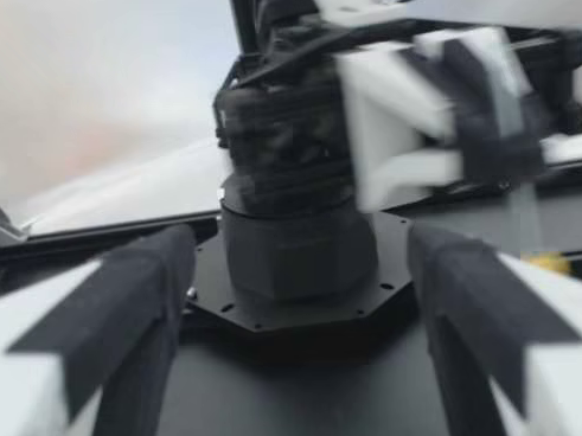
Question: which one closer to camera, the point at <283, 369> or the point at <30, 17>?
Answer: point at <283, 369>

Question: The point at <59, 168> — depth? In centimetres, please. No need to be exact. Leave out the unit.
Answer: 83

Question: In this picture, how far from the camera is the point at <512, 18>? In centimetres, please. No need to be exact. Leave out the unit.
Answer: 82

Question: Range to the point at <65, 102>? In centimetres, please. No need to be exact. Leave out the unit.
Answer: 80

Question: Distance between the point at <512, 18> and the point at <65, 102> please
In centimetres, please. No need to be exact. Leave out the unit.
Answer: 49

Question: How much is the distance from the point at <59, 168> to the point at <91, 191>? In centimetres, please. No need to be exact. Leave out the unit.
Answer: 4

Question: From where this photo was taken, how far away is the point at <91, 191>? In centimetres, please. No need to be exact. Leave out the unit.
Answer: 86

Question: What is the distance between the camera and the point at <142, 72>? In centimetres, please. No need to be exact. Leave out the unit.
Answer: 81

